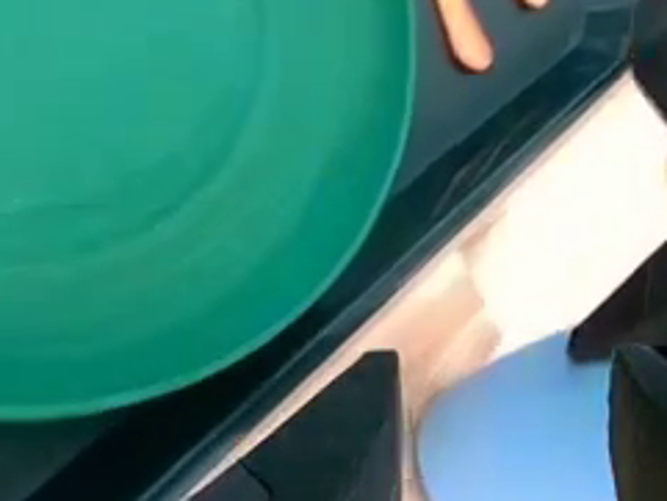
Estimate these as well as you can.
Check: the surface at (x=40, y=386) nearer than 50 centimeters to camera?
yep
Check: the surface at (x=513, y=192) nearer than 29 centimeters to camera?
nope
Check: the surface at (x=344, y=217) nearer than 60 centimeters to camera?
yep
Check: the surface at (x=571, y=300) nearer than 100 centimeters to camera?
yep
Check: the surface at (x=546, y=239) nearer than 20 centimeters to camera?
nope
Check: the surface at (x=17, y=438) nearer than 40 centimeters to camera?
yep
